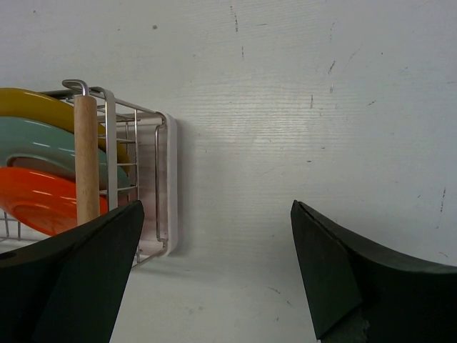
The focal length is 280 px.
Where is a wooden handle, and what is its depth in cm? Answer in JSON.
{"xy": [86, 133], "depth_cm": 19.2}
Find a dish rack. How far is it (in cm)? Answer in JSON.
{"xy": [146, 131], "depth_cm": 35.6}
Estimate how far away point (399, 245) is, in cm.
30.3
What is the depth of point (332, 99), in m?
0.32
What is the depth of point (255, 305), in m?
0.35
